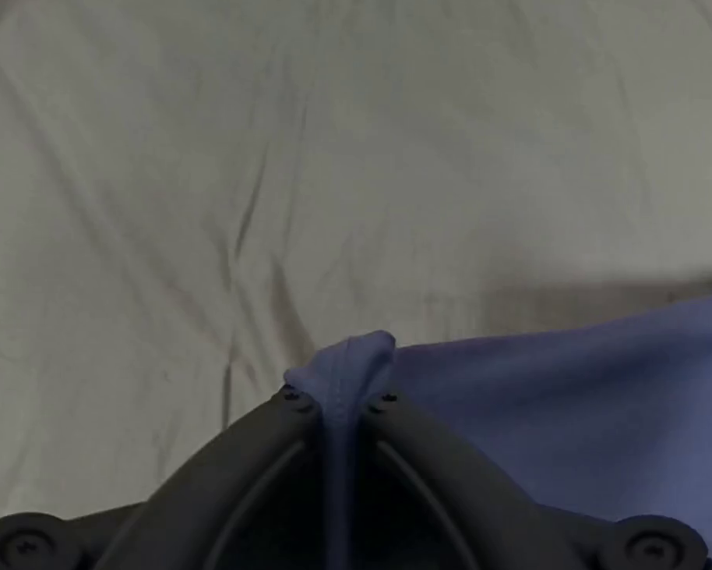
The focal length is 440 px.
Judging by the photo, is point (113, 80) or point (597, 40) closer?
point (113, 80)

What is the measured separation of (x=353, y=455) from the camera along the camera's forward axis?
3.89 inches

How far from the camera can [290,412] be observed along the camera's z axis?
0.096 m

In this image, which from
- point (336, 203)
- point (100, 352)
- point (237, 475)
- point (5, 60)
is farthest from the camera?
point (5, 60)

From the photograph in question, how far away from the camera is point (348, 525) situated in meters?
0.097

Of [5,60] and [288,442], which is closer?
[288,442]

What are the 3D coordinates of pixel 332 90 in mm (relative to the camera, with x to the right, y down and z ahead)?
(-17, -144, 306)

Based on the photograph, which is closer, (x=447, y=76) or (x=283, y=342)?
(x=283, y=342)

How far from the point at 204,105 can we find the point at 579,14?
39.7 cm

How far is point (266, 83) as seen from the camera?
0.305 metres

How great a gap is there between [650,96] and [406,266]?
0.303 meters

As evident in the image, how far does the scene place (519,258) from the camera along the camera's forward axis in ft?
0.871

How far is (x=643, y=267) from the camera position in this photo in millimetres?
268

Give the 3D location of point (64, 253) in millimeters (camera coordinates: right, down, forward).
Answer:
(-187, -12, 246)

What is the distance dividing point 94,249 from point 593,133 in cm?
37.4

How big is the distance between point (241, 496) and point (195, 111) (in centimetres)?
29.1

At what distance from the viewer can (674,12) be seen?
40.4cm

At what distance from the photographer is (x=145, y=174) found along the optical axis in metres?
0.271

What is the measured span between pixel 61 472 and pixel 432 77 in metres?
0.370

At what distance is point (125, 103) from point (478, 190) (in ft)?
0.894

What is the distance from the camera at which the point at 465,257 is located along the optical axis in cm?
26.4

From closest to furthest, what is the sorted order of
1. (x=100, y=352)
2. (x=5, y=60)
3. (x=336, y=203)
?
(x=100, y=352)
(x=336, y=203)
(x=5, y=60)

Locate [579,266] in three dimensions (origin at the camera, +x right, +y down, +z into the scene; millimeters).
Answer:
(145, -6, 266)
